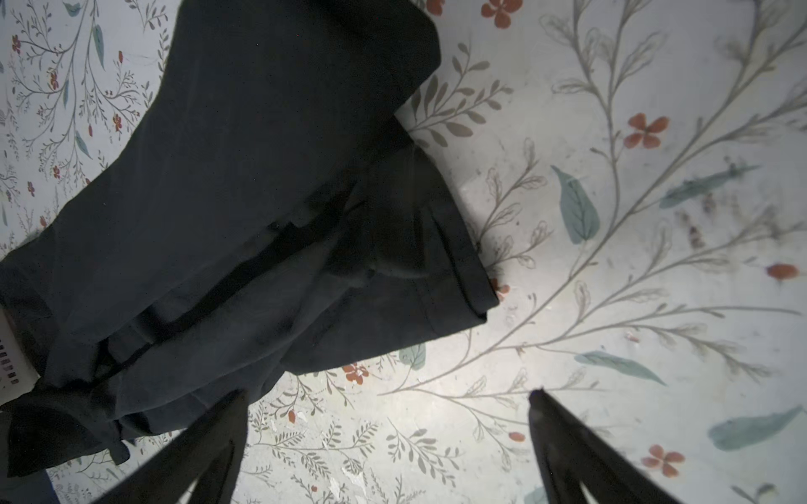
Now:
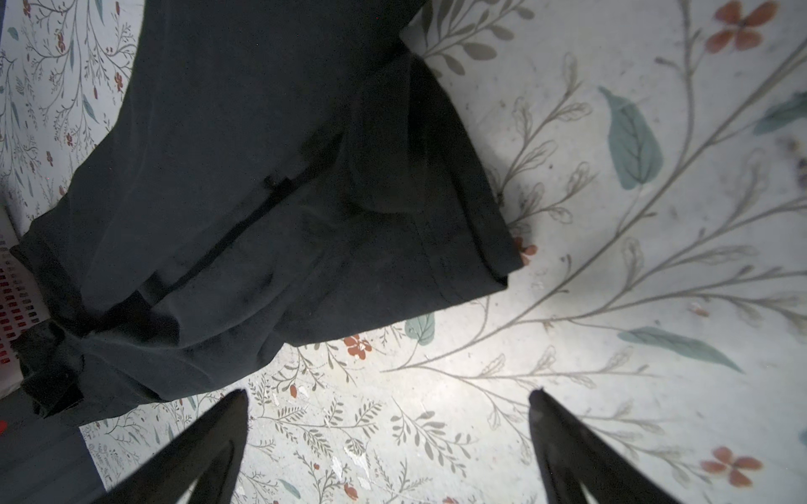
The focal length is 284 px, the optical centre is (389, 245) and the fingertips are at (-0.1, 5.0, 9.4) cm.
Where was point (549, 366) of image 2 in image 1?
[523, 385]
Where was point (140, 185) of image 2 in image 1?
[147, 228]
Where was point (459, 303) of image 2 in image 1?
[447, 334]
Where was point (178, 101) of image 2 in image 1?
[195, 159]
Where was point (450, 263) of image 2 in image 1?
[439, 302]
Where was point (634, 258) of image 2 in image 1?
[583, 297]
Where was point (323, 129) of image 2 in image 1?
[327, 184]
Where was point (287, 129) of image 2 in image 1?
[296, 187]
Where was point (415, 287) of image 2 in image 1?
[409, 322]
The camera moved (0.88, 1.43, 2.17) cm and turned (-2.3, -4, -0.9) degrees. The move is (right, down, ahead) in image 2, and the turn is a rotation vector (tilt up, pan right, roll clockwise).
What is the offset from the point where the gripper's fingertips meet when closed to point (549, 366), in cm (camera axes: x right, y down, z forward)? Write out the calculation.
In image 1: (523, 385)
Lens distortion: small, but non-square pixels can throw off triangulation
Depth by eye ≈ 12.5 cm
Right of the camera ≈ 7.1 cm
Down from the camera ≈ 5.0 cm
From the fingertips = (right, down, depth) - fingertips = (7.1, 5.0, 12.5) - (-0.1, 5.0, 9.4) = (7.2, 0.0, 3.1) cm
Between the fingers? no
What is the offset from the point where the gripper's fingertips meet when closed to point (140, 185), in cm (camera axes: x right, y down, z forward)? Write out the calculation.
In image 1: (147, 228)
Lens distortion: small
With the camera's turn undone = (147, 228) rotated by (2.3, 4, 0.9) degrees = (179, 214)
Parallax in x = 179 - 140 = 39 px
Pixels from centre = 179 - 389 = -210 px
Depth = (focal length * move right - pixels from centre * move ahead) / parallax = (284 * 0.88 - (-210) * 2.17) / 39 = (249.92 - (-455.7)) / 39 = 705.62 / 39 = 18.1 cm
Right of the camera ≈ -15.9 cm
Down from the camera ≈ -3.6 cm
From the fingertips = (right, down, depth) - fingertips = (-15.9, -3.6, 18.1) - (-0.1, 5.0, 9.4) = (-15.8, -8.6, 8.7) cm
Between the fingers? no
